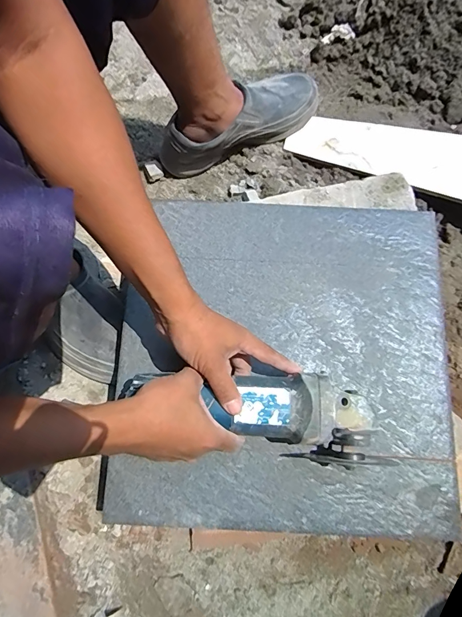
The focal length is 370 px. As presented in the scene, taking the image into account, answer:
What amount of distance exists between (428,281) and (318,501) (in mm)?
304

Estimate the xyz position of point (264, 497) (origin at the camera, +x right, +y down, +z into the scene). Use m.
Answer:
(0.038, 0.212, 0.415)

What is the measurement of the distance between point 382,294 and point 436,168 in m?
0.268

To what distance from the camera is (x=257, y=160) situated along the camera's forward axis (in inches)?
24.65

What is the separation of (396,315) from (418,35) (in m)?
0.501

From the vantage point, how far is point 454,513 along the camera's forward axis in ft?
1.378

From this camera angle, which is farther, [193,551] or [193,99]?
[193,99]

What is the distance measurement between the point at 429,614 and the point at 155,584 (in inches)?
13.58

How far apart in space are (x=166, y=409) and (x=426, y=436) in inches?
12.23

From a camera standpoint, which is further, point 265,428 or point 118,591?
point 118,591

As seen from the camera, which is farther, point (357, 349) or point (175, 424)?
point (357, 349)

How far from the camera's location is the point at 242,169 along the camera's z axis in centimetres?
62.5

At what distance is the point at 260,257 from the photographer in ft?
1.598

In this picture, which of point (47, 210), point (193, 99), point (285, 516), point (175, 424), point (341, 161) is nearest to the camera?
point (47, 210)

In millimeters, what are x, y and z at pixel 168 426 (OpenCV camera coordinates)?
(-56, 104, 326)

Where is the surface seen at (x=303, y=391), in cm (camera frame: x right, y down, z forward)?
(7.3, 8.4, 37.6)

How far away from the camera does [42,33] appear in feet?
0.848

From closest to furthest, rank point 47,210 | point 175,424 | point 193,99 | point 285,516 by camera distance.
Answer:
point 47,210 → point 175,424 → point 285,516 → point 193,99

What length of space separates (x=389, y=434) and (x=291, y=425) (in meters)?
0.143

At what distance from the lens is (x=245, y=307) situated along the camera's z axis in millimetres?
470

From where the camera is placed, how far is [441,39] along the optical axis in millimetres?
645

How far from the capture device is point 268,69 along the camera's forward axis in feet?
2.261

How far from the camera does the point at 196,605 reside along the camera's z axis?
1.429ft
